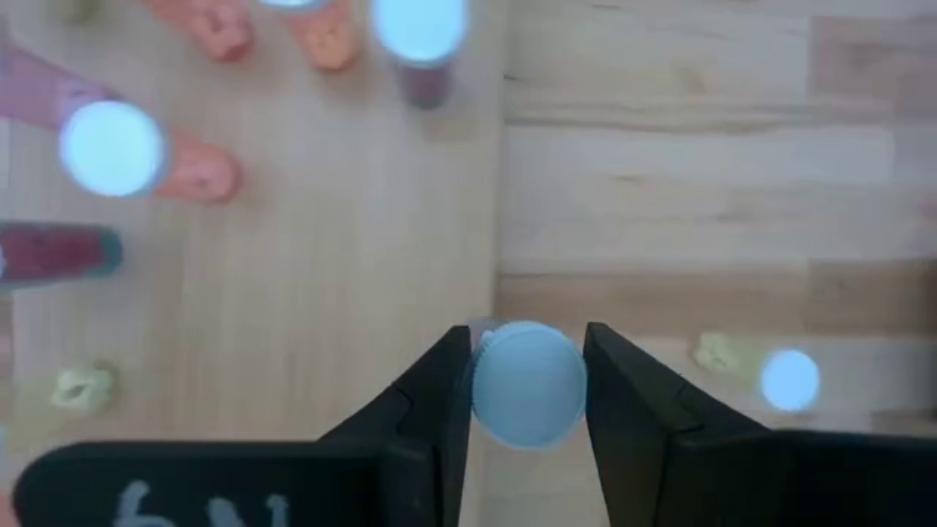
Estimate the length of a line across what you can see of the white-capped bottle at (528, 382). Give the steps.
True size ≈ 2.7 cm
Endpoints: (527, 320), (530, 449)
Apparent size = √((530 - 527)² + (449 - 320)²) = 129 px
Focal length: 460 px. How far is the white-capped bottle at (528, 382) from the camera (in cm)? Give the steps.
Distance from the camera = focal length · true size / apparent size = 460 · 2.7 / 129 = 9.6 cm
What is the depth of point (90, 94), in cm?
17.7
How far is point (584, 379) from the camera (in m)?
0.093
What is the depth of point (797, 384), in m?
0.270
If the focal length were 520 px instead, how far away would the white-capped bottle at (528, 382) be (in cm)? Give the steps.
Distance from the camera = focal length · true size / apparent size = 520 · 2.7 / 129 = 10.9 cm
